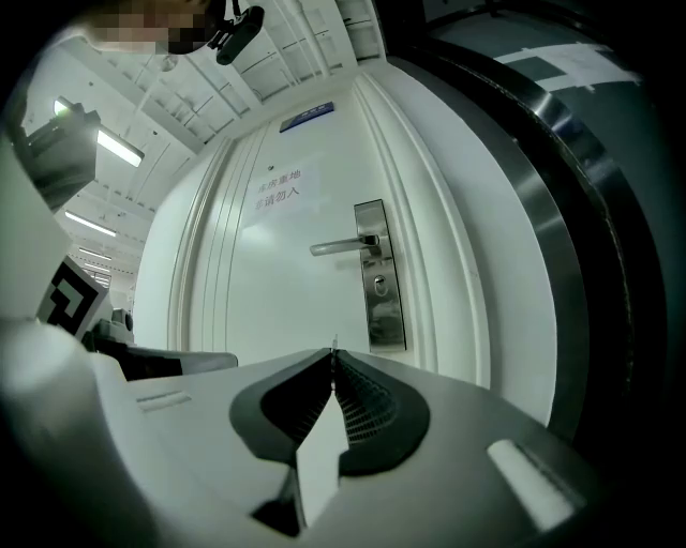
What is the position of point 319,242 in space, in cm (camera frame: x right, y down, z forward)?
(-5.3, -7.0, 39.2)

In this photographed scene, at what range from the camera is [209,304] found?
48.6cm

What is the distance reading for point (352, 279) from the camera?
34.4 cm

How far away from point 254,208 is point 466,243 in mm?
619

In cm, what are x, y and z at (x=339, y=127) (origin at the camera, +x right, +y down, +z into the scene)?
(-0.8, -53.6, 48.9)

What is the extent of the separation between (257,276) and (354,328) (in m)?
0.305

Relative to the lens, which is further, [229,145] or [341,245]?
[229,145]

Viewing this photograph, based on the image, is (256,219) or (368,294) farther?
(256,219)

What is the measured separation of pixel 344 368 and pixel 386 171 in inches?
15.94

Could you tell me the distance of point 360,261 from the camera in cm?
34.2

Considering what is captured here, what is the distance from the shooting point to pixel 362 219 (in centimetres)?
36.2

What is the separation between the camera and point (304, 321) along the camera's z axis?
35.4cm

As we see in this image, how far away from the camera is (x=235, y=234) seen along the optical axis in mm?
518

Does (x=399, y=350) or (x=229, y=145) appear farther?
(x=229, y=145)

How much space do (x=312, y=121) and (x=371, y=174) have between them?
488 millimetres

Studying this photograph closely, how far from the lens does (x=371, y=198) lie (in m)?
0.374

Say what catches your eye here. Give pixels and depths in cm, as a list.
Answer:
- lock plate [381,277]: 31.1 cm

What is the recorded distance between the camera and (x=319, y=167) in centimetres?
45.8
